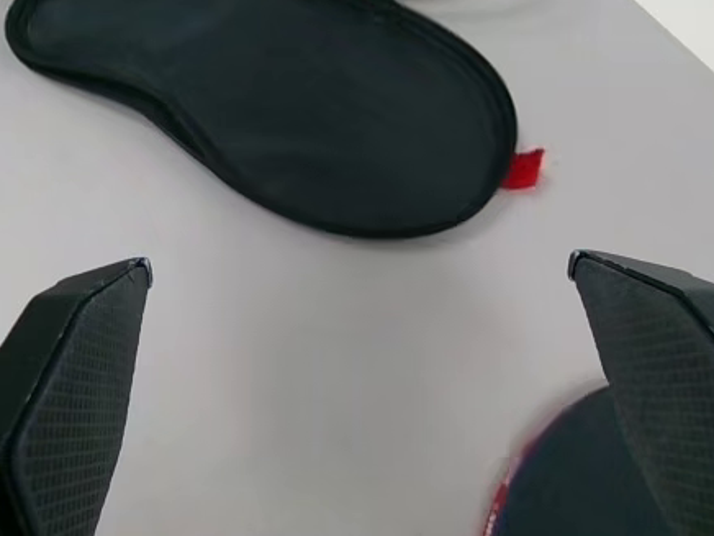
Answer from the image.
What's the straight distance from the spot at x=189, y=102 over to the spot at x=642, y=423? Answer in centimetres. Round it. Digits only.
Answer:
25
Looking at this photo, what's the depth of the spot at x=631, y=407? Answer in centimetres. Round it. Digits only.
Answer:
9
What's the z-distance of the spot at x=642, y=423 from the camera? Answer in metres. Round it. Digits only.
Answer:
0.09
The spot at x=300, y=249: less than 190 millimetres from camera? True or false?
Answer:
false
